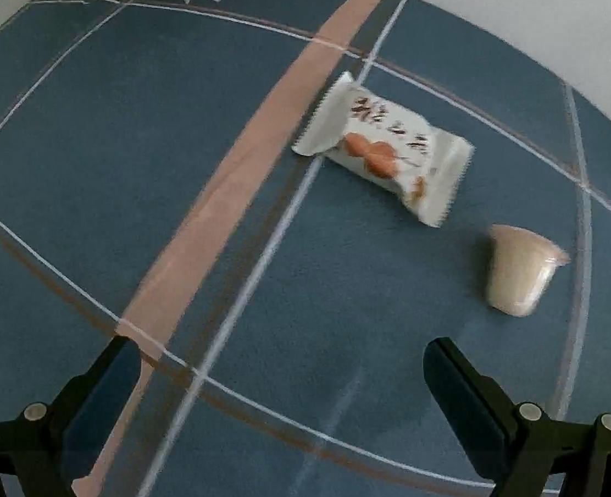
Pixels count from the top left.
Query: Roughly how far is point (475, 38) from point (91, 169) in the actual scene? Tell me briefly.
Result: Roughly 342mm in a straight line.
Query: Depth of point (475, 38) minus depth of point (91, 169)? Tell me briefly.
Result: Close to 90mm.
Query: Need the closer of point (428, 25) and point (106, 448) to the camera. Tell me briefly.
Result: Point (106, 448), by the look of it.
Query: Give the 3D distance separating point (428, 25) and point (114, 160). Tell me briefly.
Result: About 284mm, straight-line.
